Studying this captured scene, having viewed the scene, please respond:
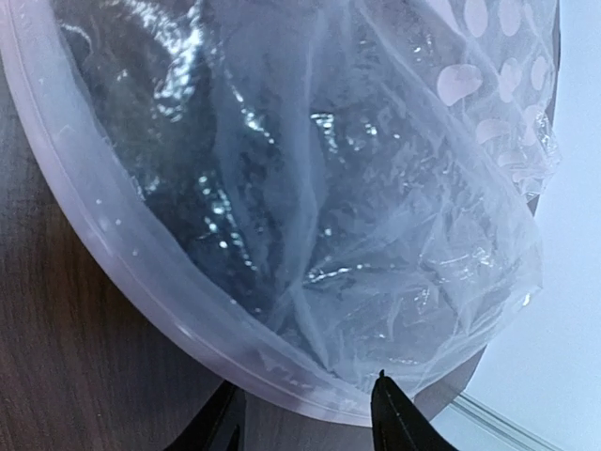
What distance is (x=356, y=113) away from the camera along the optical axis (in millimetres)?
113

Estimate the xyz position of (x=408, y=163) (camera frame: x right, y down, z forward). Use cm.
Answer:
(4.5, -2.6, 13.3)

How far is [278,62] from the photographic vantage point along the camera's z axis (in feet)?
0.30

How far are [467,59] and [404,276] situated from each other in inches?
4.61

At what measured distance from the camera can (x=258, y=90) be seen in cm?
9.1

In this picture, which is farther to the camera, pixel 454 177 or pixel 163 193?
pixel 454 177

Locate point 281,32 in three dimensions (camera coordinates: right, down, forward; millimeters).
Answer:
(-8, -61, 89)

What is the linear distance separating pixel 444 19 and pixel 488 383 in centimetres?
62.1

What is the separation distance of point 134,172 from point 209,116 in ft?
0.09

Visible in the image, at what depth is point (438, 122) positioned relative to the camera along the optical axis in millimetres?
136

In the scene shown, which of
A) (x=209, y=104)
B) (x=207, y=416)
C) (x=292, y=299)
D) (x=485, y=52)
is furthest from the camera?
(x=485, y=52)

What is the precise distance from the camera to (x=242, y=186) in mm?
96

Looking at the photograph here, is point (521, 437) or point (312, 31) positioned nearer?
point (312, 31)

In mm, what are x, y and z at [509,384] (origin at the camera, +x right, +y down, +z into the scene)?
(382, 301, 458)

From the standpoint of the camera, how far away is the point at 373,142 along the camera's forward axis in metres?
0.12

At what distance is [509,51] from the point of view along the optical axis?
0.15m

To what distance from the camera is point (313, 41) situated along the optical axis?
0.313 feet

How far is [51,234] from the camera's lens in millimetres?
70

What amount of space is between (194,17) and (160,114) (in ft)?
0.10

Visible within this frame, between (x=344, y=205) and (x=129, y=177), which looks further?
(x=344, y=205)

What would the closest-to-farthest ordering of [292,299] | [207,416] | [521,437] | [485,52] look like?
1. [207,416]
2. [292,299]
3. [485,52]
4. [521,437]

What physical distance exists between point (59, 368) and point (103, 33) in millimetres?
106

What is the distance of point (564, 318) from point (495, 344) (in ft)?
0.47
